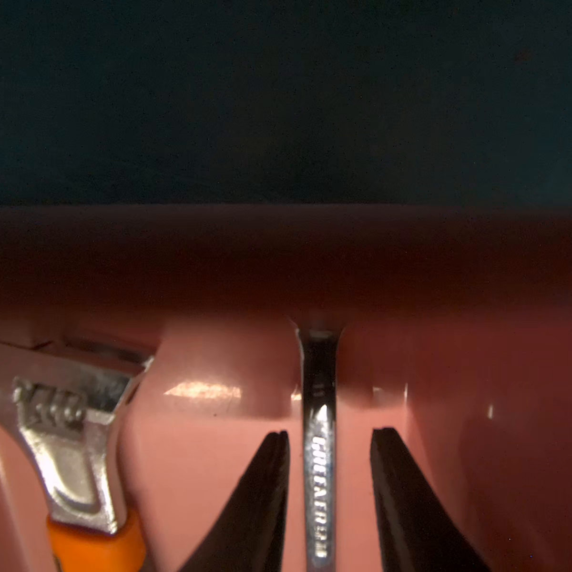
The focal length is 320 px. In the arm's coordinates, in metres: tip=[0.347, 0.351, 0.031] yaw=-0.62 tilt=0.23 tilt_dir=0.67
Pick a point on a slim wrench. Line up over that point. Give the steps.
Slim wrench: at (318, 469)
Where the gripper would land: (334, 443)
Offset right in the image ≈ -0.004 m
Offset up in the image ≈ -0.009 m
Image right, in the arm's axes = (cos(yaw), sin(yaw)) = (cos(-0.62), sin(-0.62)) = (0.814, -0.581)
Image up, in the arm's axes = (-sin(yaw), cos(yaw)) = (0.581, 0.814)
Move = offset right × image right + offset up × image up = -0.004 × (0.814, -0.581) + (-0.009) × (0.581, 0.814) = (-0.008, -0.005) m
New position = tip + move = (0.347, 0.351) + (-0.008, -0.005) = (0.339, 0.346) m
Distance to move = √((-0.008)² + (-0.005)²) = 0.009 m
Lined up to begin with (within 0.02 m)? 0.009 < 0.02, so yes
